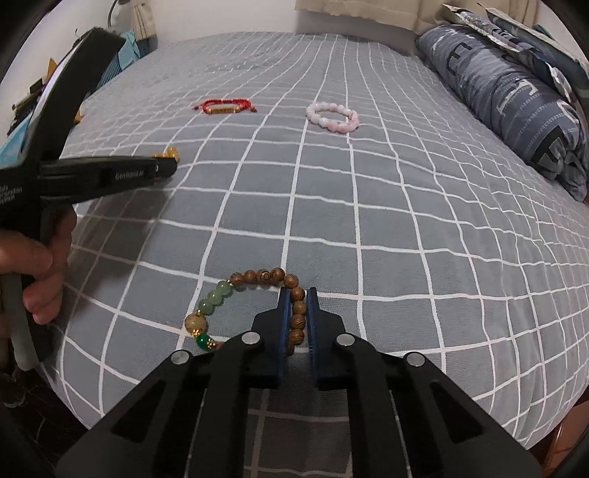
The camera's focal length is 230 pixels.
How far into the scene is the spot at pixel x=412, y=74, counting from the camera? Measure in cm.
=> 59.5
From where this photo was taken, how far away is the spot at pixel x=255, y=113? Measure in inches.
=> 10.3
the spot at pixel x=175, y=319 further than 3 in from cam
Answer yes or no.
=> yes
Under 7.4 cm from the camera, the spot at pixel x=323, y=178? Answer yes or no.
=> no
